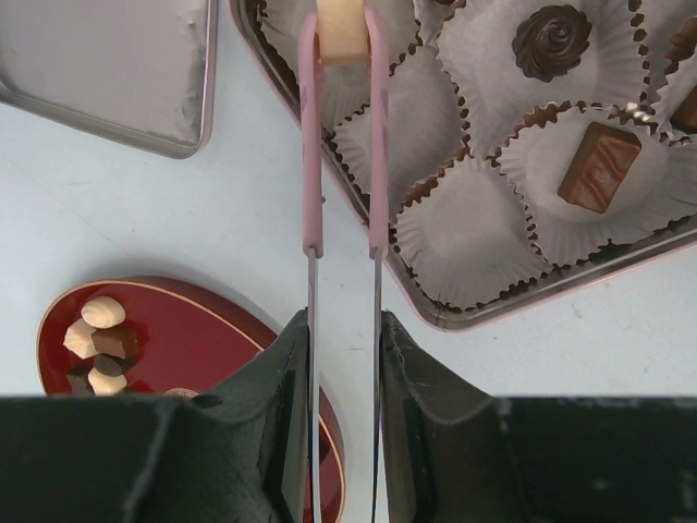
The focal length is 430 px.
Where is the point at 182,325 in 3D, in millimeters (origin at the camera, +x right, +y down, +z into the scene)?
(-133, 47, 331)

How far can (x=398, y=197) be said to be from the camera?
0.693 feet

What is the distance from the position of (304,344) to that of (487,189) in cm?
14.0

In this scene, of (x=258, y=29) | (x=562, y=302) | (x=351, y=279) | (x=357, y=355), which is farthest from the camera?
(x=357, y=355)

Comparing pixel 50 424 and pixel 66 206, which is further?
pixel 66 206

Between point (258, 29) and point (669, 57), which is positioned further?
point (258, 29)

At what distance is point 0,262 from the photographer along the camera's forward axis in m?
0.380

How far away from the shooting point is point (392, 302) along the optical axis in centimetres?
26.6

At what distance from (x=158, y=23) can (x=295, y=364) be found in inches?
9.32

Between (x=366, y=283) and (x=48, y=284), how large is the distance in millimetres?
296

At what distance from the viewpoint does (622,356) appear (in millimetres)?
234

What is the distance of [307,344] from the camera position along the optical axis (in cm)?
10.9

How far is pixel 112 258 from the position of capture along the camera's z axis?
0.332 meters

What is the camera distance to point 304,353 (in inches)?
4.06

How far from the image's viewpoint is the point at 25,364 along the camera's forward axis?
441 mm

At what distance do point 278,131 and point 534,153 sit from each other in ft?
0.452

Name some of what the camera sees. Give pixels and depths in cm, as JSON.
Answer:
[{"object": "square metal tin", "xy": [430, 311], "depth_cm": 20.8}, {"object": "cream-white chocolate", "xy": [343, 33], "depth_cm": 13.2}]

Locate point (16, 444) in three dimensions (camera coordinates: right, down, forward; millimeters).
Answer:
(-26, 14, 32)
